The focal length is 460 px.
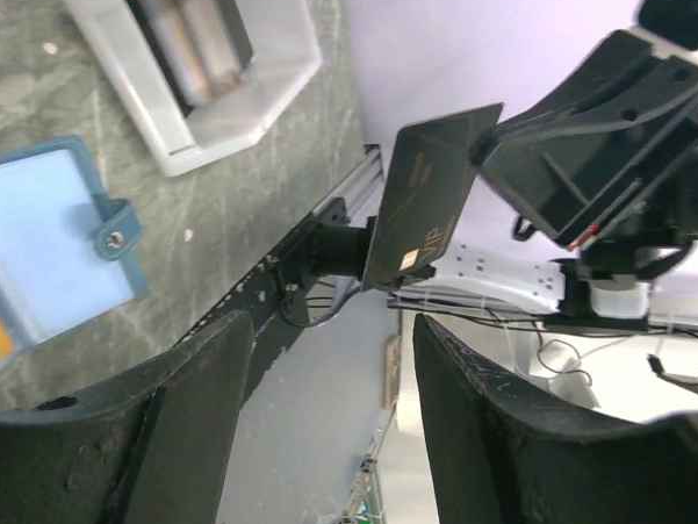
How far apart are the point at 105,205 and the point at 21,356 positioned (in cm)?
9.8

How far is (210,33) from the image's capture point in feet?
1.256

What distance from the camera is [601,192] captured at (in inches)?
8.84

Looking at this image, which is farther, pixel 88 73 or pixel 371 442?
pixel 371 442

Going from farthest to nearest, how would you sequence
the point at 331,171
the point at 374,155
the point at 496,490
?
the point at 374,155 → the point at 331,171 → the point at 496,490

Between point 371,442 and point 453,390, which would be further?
point 371,442

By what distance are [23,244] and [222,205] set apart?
193 millimetres

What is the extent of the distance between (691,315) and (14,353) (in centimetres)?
90.4

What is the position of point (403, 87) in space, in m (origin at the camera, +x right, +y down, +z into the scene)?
(0.088, -0.281, 0.732)

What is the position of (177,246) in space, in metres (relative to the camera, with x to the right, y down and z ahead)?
(-0.140, -0.012, 0.369)

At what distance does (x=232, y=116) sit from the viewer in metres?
0.345

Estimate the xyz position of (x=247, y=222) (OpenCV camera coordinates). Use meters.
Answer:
(-0.102, -0.040, 0.458)

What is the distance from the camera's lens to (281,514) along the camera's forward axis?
22.02 inches

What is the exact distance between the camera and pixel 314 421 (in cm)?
63.0

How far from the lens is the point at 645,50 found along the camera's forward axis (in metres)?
0.219

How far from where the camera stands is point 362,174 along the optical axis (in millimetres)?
743

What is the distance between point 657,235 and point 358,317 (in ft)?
1.678

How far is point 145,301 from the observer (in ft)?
1.120

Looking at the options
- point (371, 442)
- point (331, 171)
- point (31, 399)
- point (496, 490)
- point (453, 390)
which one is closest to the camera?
point (496, 490)

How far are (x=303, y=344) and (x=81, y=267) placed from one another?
352 millimetres

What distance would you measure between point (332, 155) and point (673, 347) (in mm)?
678

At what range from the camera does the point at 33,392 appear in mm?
267
